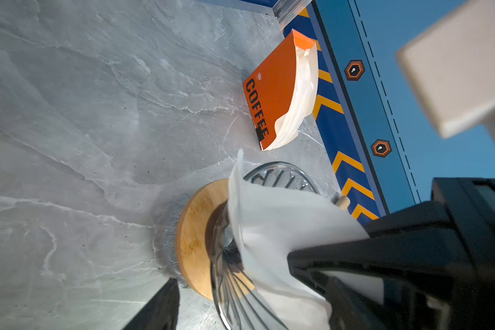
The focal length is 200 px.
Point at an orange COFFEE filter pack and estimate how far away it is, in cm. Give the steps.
Location: (272, 89)
Endpoints: (258, 66), (309, 114)
Size in pixels = √((309 - 258)² + (114 - 66)²) = 70 px
Real size ≈ 11.4 cm
Depth = focal length × real size / size in pixels = 200 × 11.4 / 70 = 32.6 cm
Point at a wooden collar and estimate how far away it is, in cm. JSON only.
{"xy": [192, 235], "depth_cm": 15.8}
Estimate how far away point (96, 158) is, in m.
0.214
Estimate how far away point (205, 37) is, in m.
0.341
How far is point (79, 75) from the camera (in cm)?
21.7
